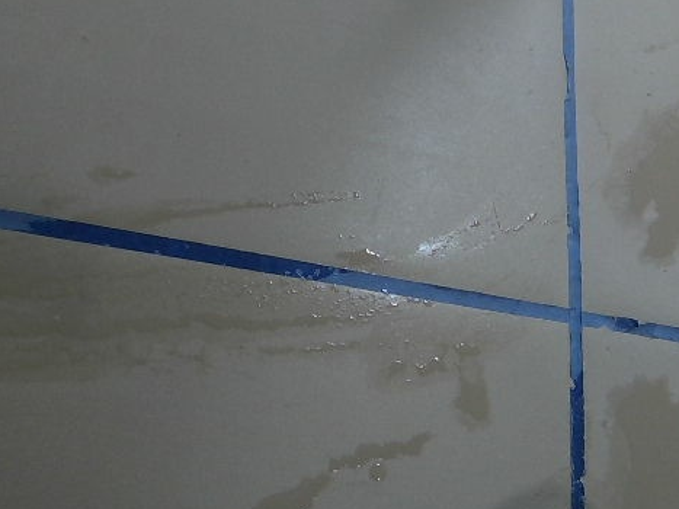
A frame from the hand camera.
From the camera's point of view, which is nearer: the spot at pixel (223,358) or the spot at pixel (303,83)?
The spot at pixel (223,358)
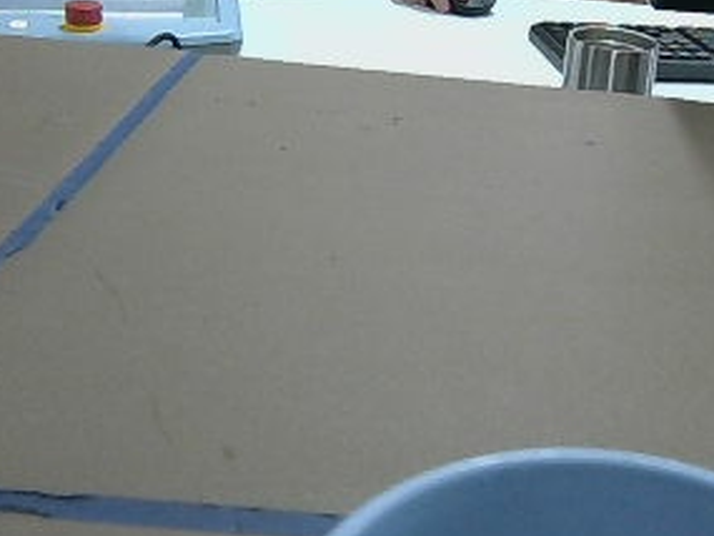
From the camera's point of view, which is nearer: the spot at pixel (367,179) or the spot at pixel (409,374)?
The spot at pixel (409,374)
